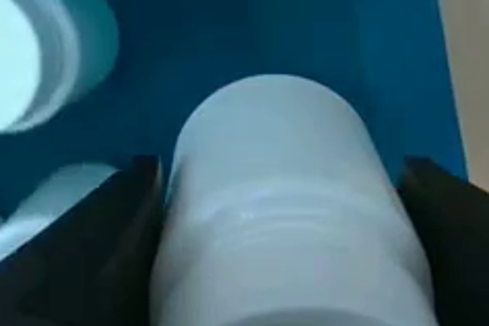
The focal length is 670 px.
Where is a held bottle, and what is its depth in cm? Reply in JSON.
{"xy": [298, 250], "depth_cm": 7.5}
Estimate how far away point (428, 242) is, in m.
0.088
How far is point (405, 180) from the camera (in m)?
0.097
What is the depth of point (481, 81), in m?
0.217
